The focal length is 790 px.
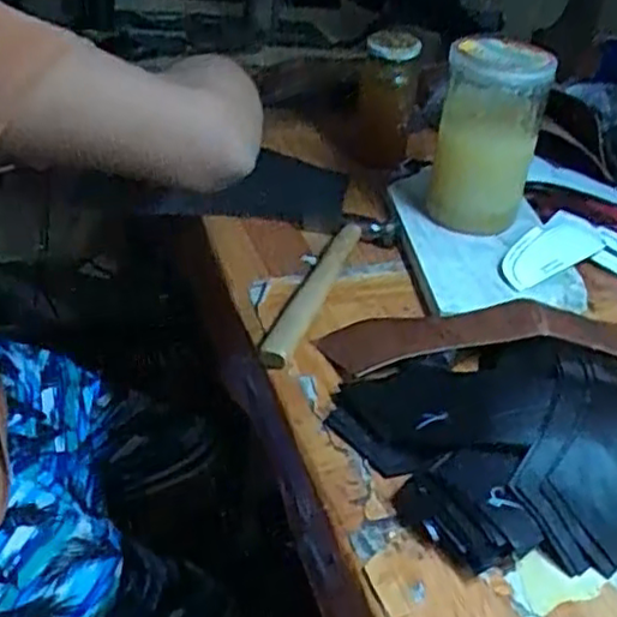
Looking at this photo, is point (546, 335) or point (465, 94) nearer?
point (546, 335)

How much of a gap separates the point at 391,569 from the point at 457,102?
46.3 cm

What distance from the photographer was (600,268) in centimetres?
76.2

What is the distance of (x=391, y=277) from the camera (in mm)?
720

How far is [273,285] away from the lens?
691 millimetres

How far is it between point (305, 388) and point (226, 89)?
0.719 ft

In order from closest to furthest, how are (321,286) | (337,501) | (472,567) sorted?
(472,567) < (337,501) < (321,286)

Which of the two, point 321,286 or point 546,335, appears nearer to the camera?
point 546,335

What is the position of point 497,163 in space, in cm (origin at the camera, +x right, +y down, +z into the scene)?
(18.2, -13.9, 75.5)

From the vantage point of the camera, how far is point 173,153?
0.597m

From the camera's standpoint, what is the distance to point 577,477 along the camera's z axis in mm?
494

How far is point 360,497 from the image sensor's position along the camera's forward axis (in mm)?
498

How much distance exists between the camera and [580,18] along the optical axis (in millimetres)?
1265

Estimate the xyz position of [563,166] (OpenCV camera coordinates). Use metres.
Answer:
(0.297, -0.165, 0.907)

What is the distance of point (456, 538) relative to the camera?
45.5cm

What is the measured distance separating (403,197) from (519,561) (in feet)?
1.480

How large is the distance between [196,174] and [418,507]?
1.100ft

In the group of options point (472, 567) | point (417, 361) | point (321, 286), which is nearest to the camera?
point (472, 567)

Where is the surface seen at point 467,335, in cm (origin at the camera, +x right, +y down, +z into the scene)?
(12.4, 2.1, 60.8)

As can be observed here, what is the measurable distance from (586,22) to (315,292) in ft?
2.774

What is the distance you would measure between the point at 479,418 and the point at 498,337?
0.108 metres

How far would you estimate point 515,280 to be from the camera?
0.707m

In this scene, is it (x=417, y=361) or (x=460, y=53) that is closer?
(x=417, y=361)
